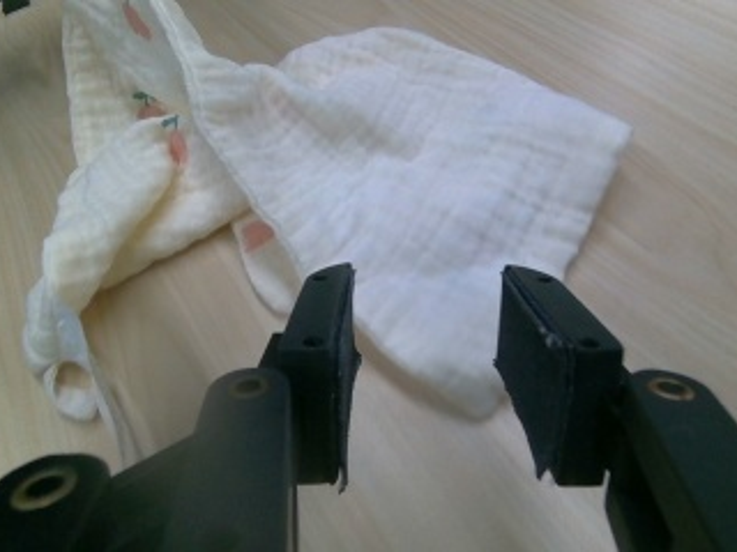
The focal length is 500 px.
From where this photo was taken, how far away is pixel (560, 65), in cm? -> 22.5 cm, roughly.
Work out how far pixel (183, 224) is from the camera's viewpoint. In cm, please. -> I'd estimate 20.8 cm.
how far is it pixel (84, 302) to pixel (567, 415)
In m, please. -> Roughly 0.178 m in a straight line.
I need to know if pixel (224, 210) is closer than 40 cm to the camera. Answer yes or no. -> yes
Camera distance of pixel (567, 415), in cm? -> The camera is 7.1 cm from pixel (567, 415).
